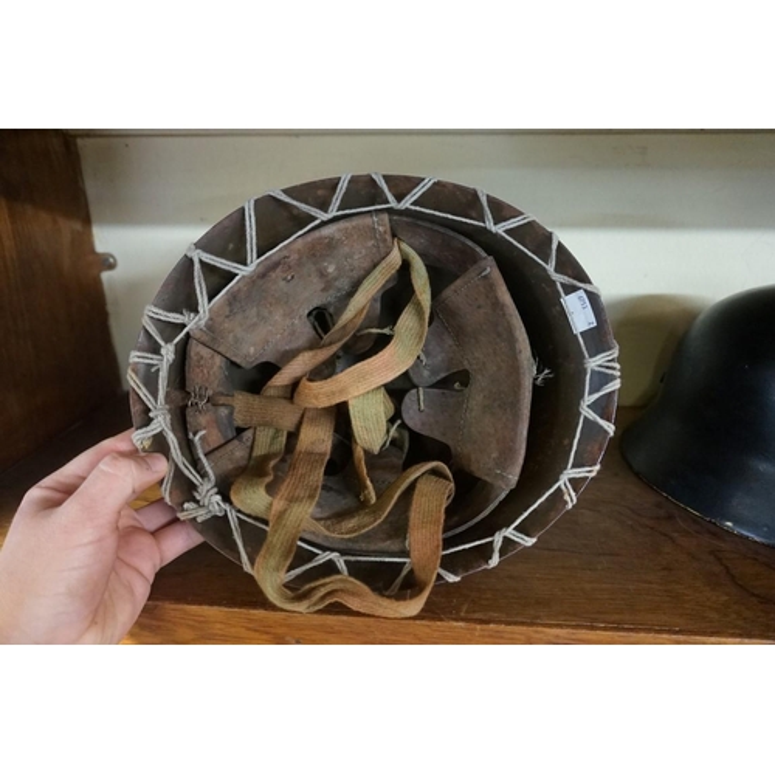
Operator: which is nearer, point <586, 180> or the japanese type 90 helmet at pixel <375, 389>
1) the japanese type 90 helmet at pixel <375, 389>
2) point <586, 180>
Robot: 1
Operator: Find the real distance, not the image one, between point <586, 180> and the japanese type 90 helmet at pixel <375, 389>.
1) 265 millimeters
2) 121 millimeters
Robot: 1
Operator: Please identify which of point <163, 537> and point <64, 578> is nearest the camera.
1) point <64, 578>
2) point <163, 537>
Robot: 1
Operator: Quick sanity check: point <242, 520> more than 300 millimeters out from the camera?
1) No
2) Yes
Robot: 2
Operator: How far is point <163, 537> away from point <64, 578>?
1) 38 millimeters
2) 79 millimeters
3) 168 millimeters
Robot: 2
